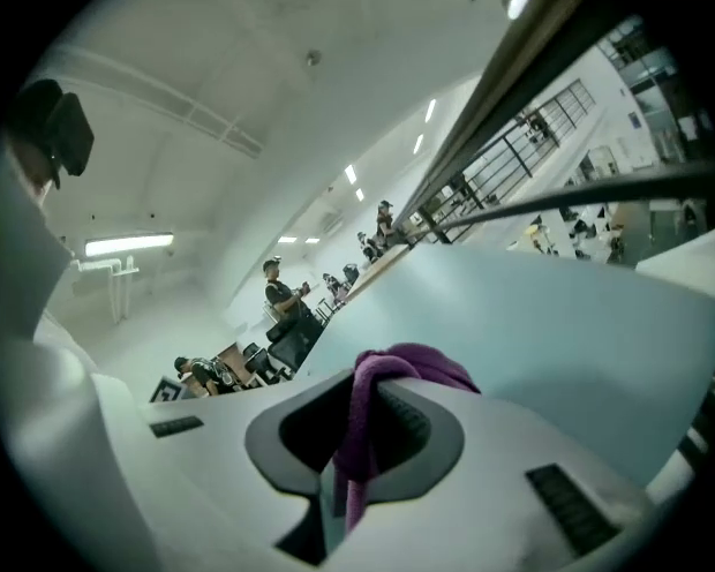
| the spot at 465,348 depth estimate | 0.2m |
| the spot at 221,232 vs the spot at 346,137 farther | the spot at 221,232 |
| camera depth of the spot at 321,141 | 2.1m |
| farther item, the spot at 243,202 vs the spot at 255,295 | the spot at 255,295 |
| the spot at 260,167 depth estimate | 2.2m |
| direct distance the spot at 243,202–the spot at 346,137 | 2.0m |
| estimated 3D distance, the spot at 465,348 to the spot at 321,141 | 3.0m |
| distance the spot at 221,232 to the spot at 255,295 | 2.2m |
